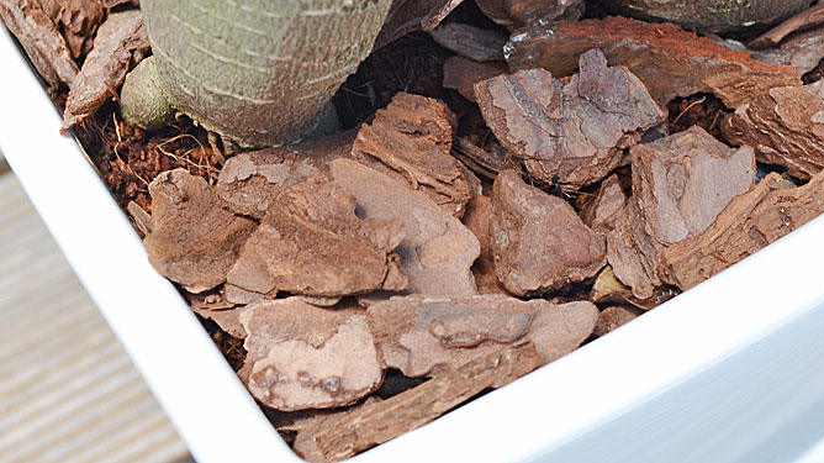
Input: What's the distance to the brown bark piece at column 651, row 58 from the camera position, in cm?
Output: about 35.2 centimeters
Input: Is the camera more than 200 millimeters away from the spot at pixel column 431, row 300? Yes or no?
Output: yes
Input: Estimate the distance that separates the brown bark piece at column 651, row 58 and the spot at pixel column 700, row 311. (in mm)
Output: about 79 millimeters
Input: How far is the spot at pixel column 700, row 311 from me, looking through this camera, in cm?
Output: about 29.2 centimeters
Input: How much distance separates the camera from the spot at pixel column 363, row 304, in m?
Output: about 0.321 meters
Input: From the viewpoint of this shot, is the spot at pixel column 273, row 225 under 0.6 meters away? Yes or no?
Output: yes
